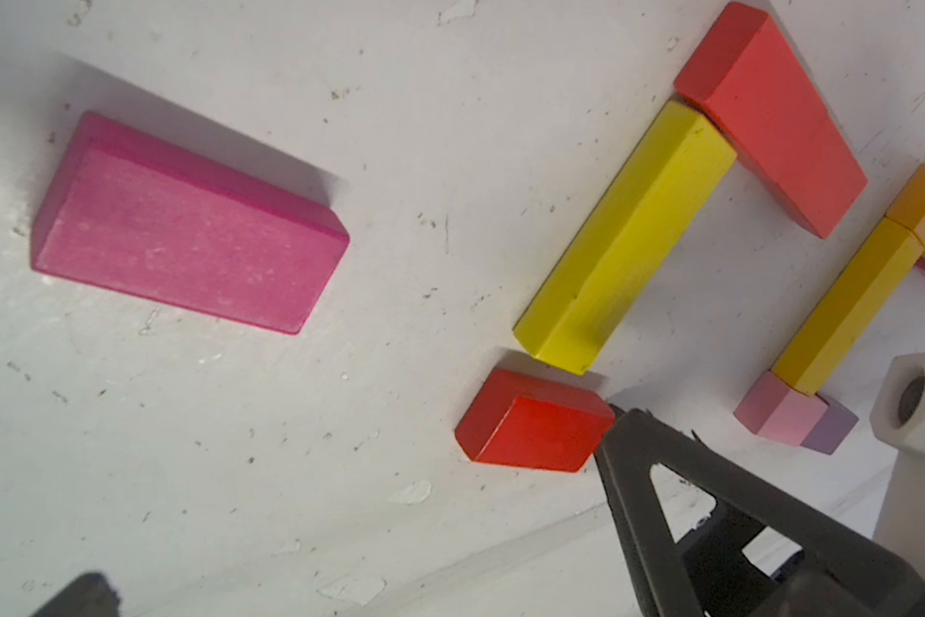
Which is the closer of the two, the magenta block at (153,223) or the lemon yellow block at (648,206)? The magenta block, I think.
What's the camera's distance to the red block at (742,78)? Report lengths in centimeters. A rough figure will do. That's 20 cm.
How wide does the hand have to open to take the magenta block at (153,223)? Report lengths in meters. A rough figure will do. I'd estimate 0.03 m.
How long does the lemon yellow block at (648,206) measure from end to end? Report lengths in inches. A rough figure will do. Roughly 4 in at its longest.
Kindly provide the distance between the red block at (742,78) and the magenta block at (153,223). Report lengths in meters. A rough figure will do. approx 0.17 m
